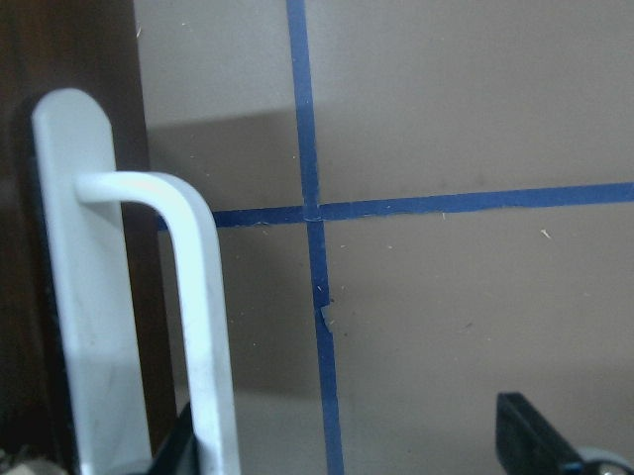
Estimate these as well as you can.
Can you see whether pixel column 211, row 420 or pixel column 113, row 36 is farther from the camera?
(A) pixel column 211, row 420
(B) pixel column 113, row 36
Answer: B
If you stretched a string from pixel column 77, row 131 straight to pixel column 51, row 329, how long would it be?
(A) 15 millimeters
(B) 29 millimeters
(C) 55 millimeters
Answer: C
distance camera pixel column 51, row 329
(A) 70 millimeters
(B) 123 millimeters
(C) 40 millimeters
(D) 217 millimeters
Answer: B
